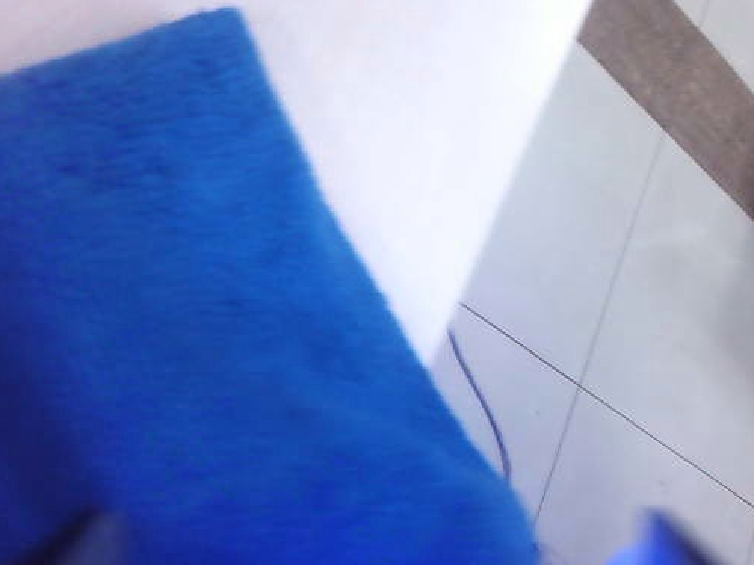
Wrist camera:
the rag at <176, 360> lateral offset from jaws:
Left by 4.7 centimetres
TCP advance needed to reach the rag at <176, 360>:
4.8 centimetres
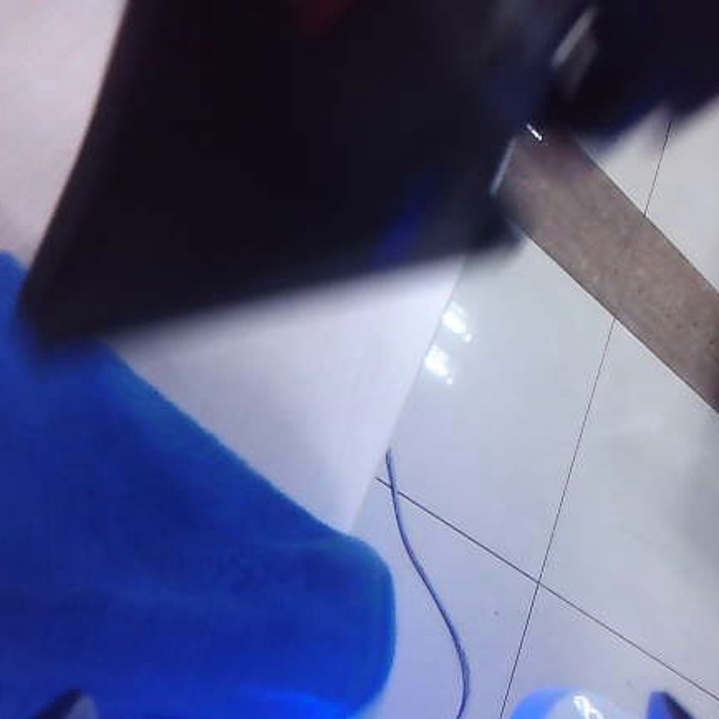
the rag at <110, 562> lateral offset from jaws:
Left by 7.4 centimetres
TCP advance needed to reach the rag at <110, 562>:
8.1 centimetres
